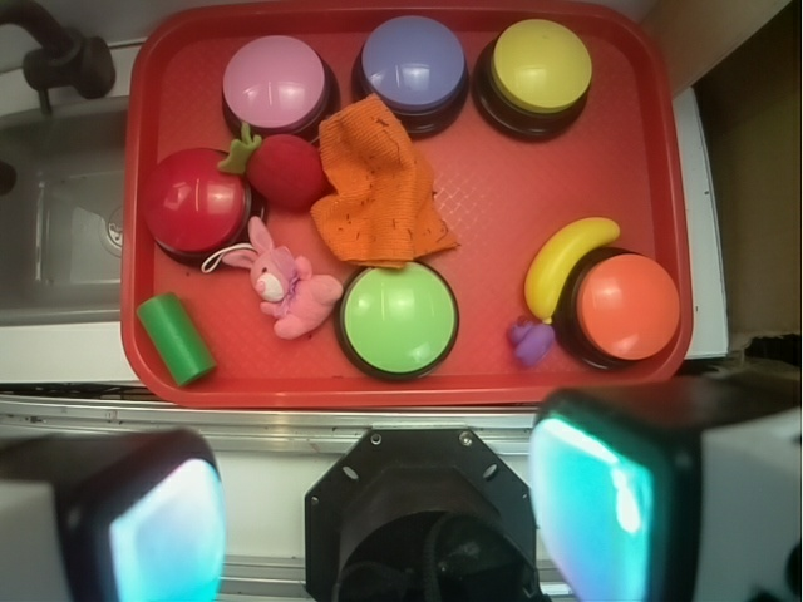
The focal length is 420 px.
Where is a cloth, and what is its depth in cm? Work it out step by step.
Position in the image: (379, 188)
Opposite edges: (341, 109), (397, 267)
Apparent span = √((397 − 341)² + (267 − 109)²) = 168 px
Actual span ≈ 9.7 cm
Distance = focal length × actual span / apparent span = 420 × 9.7 / 168 = 24.2 cm
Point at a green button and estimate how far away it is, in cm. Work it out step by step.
Position in the image: (399, 319)
Opposite edges: (336, 331), (458, 314)
Apparent span = √((458 − 336)² + (331 − 314)²) = 123 px
Actual span ≈ 7.9 cm
Distance = focal length × actual span / apparent span = 420 × 7.9 / 123 = 27.0 cm
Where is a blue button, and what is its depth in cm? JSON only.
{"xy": [413, 63], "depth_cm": 26.8}
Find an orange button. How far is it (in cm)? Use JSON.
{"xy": [627, 306], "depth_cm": 25.9}
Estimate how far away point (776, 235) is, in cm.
26.3
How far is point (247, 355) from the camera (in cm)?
29.1
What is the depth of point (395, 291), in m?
0.261
